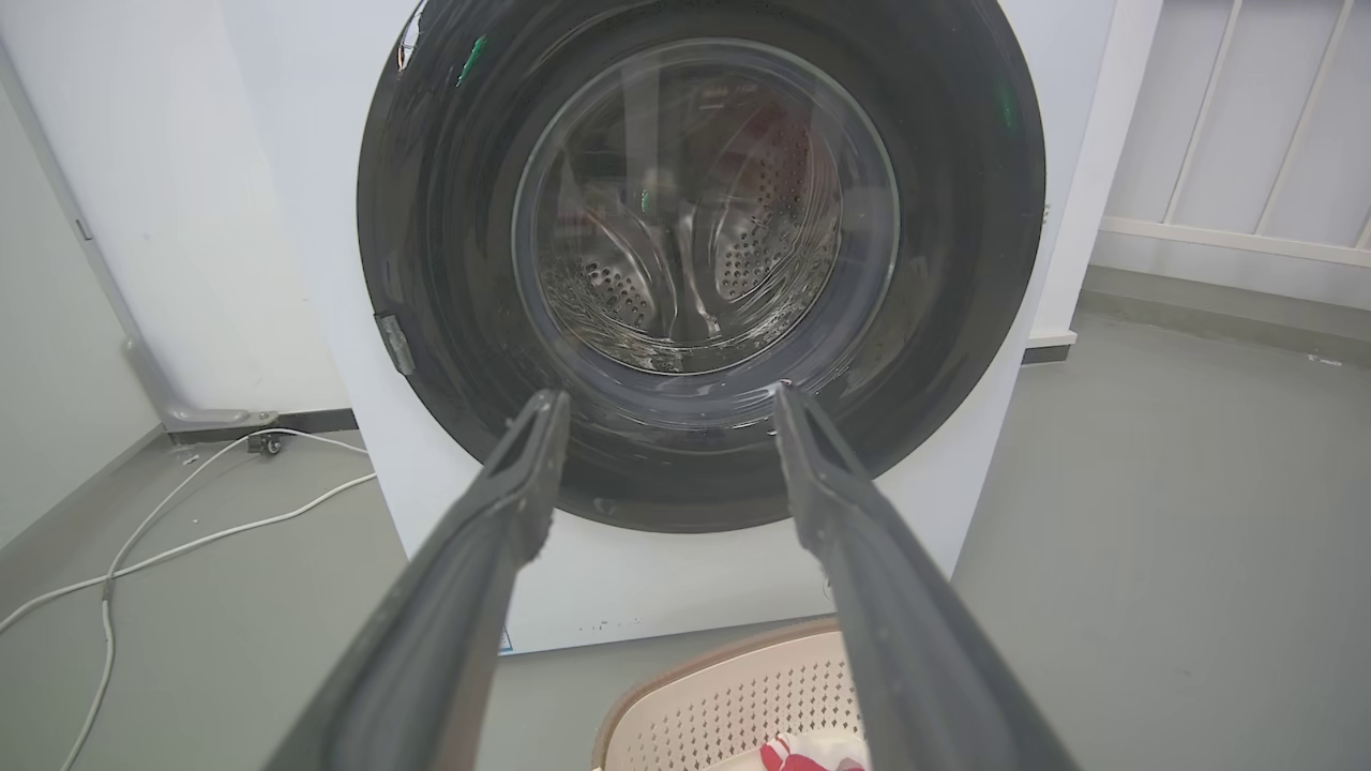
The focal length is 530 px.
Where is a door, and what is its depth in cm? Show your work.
Position in the image: (450, 268)
Edge pixels: (363, 266), (1031, 266)
Apparent size = 1031 - 363 = 668 px
Actual size ≈ 49.3 cm
Distance = focal length × actual size / apparent size = 530 × 49.3 / 668 = 39.1 cm
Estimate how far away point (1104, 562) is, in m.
0.723
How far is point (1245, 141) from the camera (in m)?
1.322
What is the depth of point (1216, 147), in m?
1.366
